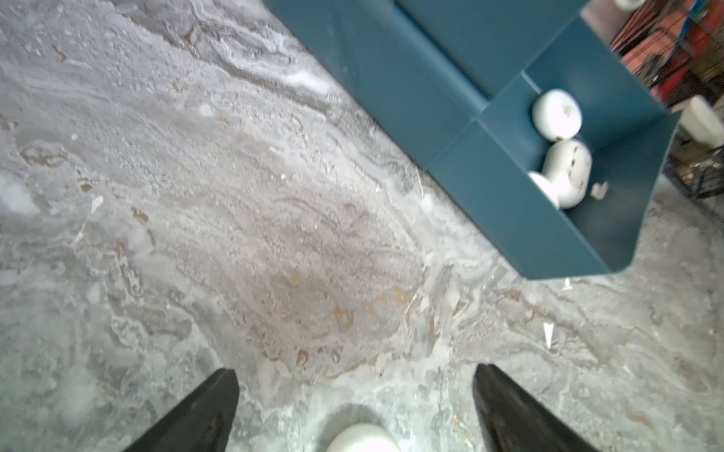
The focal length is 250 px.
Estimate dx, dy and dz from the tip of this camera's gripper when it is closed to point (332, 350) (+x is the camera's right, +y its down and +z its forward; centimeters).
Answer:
(-1.5, 1.9, 6.3)

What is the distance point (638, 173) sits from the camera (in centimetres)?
19.3

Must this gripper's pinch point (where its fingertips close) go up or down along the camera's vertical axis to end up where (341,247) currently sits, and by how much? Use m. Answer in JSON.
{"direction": "up", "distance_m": 0.040}

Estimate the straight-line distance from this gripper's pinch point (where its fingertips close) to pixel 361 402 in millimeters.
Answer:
76

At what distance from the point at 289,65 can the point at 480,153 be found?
163 mm

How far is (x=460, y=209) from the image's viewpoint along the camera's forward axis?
0.211 m

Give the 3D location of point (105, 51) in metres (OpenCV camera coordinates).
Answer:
(-0.172, -0.116, 0.174)

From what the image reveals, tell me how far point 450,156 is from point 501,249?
84 millimetres

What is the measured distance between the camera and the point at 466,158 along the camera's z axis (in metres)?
0.172

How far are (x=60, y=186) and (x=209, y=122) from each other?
8.9 cm

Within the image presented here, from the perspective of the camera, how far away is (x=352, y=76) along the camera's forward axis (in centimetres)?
19.3

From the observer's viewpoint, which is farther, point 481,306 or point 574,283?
point 574,283

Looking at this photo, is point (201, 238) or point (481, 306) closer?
point (201, 238)

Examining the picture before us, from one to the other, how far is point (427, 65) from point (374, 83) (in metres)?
0.047

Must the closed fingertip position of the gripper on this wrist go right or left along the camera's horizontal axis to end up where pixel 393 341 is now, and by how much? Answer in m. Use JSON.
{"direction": "right", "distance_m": 0.025}

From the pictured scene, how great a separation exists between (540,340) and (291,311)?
190mm

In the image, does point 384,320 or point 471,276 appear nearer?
point 384,320

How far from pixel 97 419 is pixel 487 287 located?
0.804 ft

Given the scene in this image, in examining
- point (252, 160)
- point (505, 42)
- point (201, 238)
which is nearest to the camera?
point (505, 42)

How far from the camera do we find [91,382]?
127 mm

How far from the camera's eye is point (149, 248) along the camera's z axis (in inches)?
5.88

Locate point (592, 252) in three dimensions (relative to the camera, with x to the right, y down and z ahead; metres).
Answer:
(0.144, 0.012, 0.154)

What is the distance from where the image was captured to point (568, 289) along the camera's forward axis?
0.216m

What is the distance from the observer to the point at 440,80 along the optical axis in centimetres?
14.7

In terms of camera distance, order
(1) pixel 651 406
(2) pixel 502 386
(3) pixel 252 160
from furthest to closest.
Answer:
(1) pixel 651 406 → (3) pixel 252 160 → (2) pixel 502 386

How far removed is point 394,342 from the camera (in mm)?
169

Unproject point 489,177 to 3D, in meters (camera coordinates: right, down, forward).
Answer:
(0.089, -0.034, 0.169)
